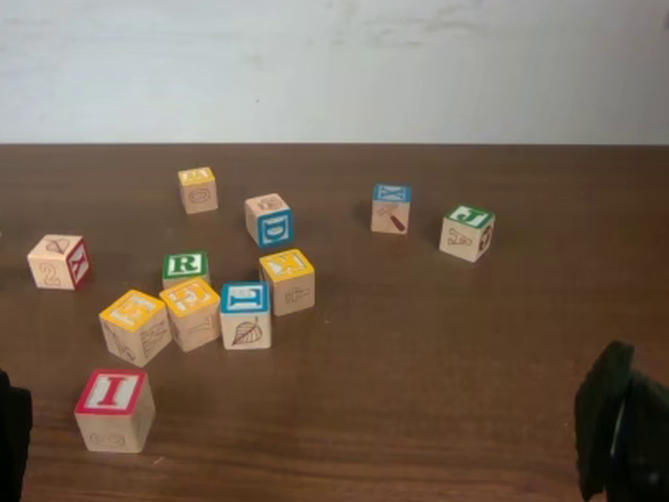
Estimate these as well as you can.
The span of the wooden letter block at x=136, y=330 from edge to edge is 1.9 inches.
